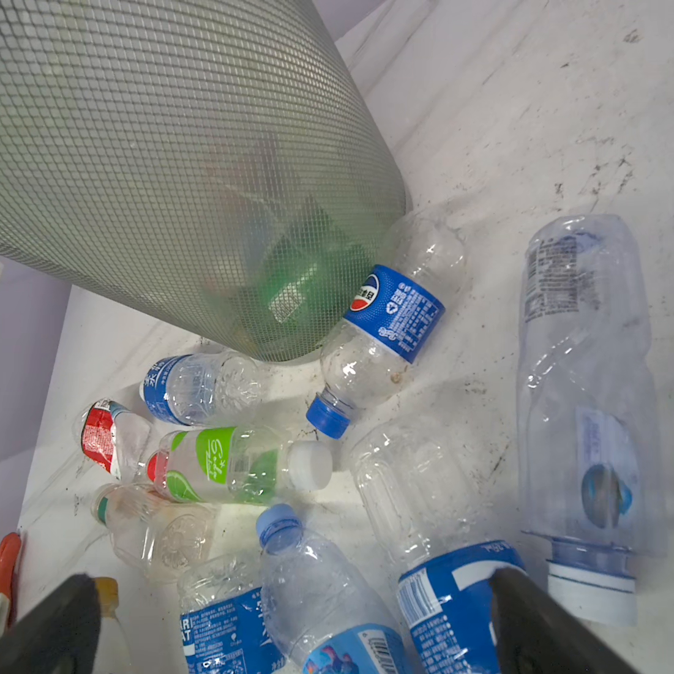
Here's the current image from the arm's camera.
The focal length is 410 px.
(1) Coming at the blue-labelled bottle at (436, 531) from the side opposite the gripper: is that from the right or left in the image?
Solution: Right
(2) Picture a shutter sliding up over the image from the bottom. Which gets covered first: the Pocari Sweat bottle at (587, 426) or the blue-labelled bottle at (436, 531)?
Solution: The blue-labelled bottle
(3) Which sideways direction, right or left, would not bring the gripper nearer to the Pocari Sweat bottle at (587, 426) as the camera sees it?
Solution: Left
(4) If the photo were mistakenly rotated 180 degrees and then flipped top-to-bottom, which side of centre would the Pocari Sweat bottle at (587, 426) be on, right or left?
Solution: Left
(5) I want to add a text label beside the blue-labelled bottle at (436, 531) on its side facing the gripper. Should it go to the right or left of the blue-labelled bottle at (436, 531)?
Solution: Left
